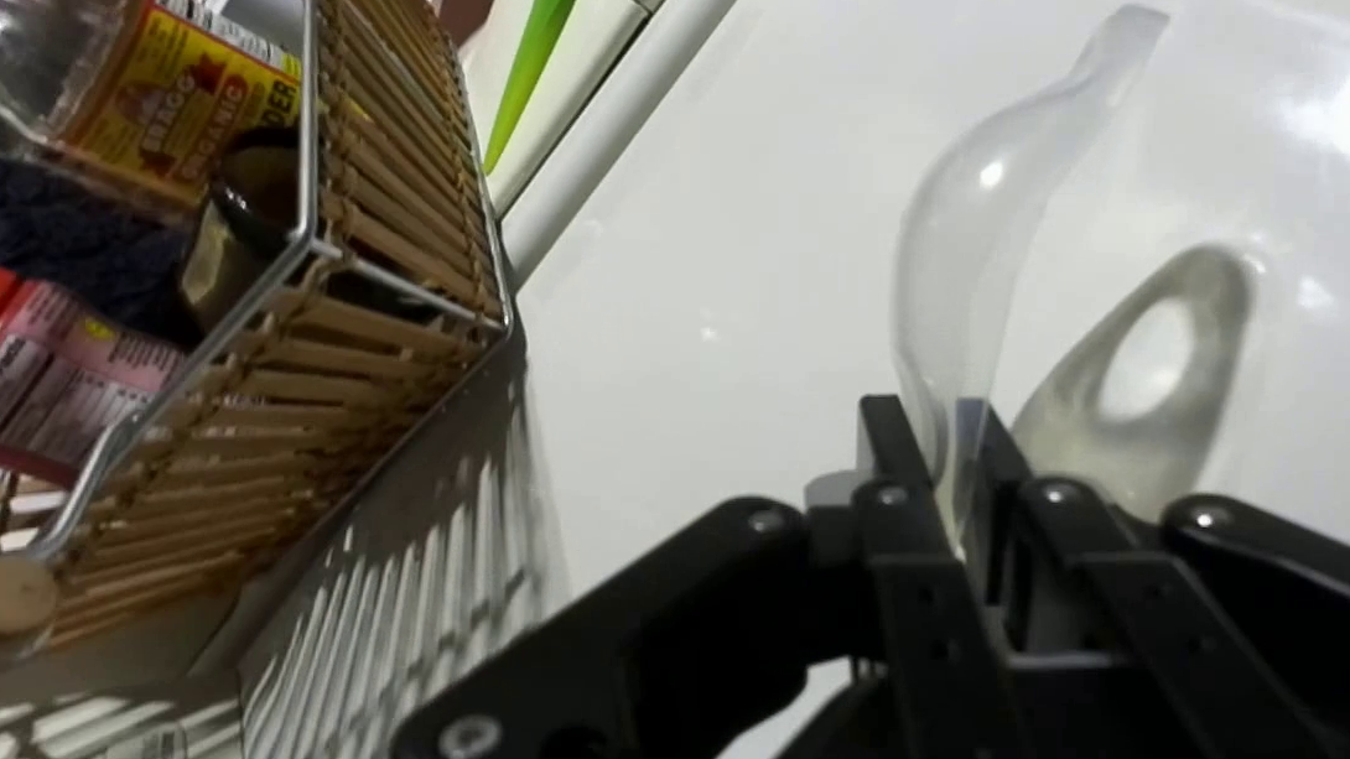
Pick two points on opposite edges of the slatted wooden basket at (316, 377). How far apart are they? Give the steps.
Physical size ≈ 29.3 cm
Edge pixels: (138, 614), (438, 24)
Apparent size = √((438 - 138)² + (614 - 24)²) = 662 px
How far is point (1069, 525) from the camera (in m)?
0.12
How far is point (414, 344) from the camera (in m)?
0.30
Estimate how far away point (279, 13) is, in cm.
38.0
